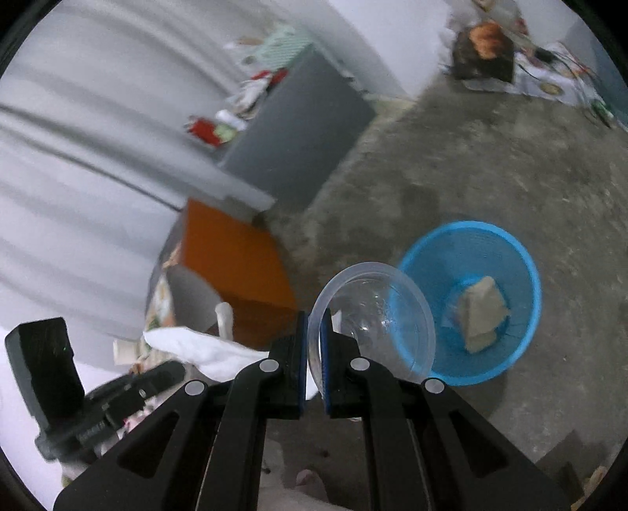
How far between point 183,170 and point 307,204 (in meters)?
0.553

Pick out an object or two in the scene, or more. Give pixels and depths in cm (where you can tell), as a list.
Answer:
- clear plastic cup [377, 315]
- basket [522, 267]
- towel [196, 346]: 14.3 cm

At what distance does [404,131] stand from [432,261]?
1.978 feet

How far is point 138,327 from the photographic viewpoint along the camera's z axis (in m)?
1.248

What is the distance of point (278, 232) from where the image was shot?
108.4 cm

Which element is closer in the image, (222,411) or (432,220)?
(222,411)

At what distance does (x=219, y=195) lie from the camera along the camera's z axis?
1041 millimetres

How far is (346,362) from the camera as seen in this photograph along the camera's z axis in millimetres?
80

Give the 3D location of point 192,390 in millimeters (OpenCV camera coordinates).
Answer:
(-37, 41, 62)

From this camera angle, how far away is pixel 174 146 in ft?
2.544

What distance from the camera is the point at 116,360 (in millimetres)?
452

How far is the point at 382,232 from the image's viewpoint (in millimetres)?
704

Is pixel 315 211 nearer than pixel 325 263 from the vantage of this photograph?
No

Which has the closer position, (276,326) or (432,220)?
(432,220)

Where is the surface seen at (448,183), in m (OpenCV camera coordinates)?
(0.392, -0.215, 0.585)

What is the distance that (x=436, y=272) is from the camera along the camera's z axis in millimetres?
422

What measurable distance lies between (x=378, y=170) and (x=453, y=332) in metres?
0.588

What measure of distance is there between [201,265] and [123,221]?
2.212 feet
